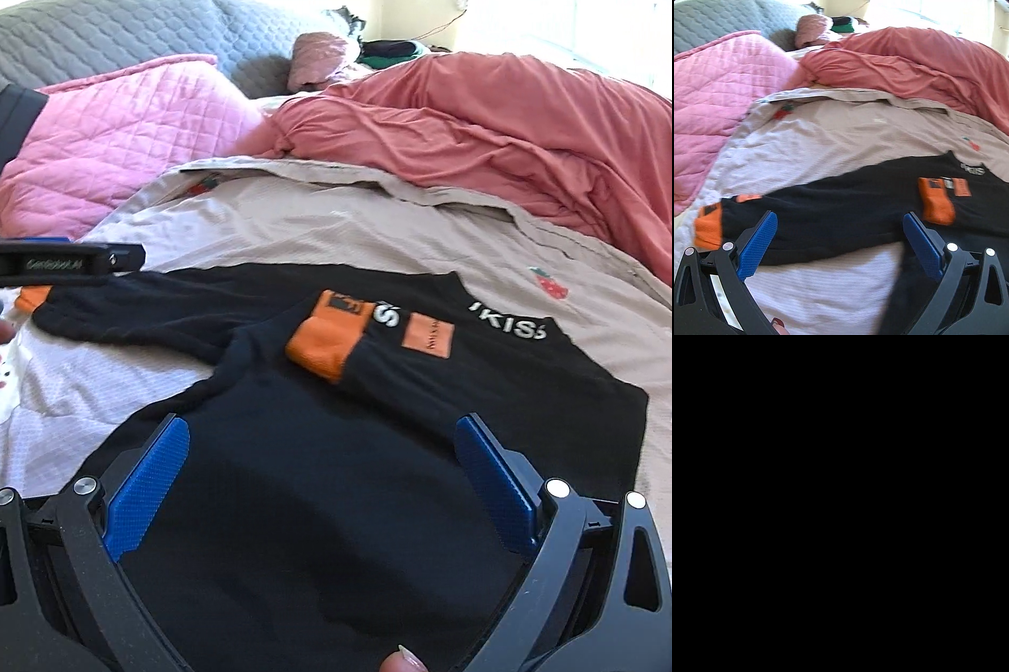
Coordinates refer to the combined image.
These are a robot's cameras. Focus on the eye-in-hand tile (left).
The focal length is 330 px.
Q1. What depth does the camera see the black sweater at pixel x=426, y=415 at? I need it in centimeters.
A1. 22.4 cm

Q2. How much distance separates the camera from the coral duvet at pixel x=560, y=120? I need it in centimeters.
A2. 38.8 cm

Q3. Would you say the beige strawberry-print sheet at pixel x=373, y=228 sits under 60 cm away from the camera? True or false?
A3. true

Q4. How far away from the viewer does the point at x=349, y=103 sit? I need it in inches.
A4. 21.3 in

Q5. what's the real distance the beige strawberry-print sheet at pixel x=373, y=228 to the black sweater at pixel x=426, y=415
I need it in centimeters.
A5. 28.2 cm

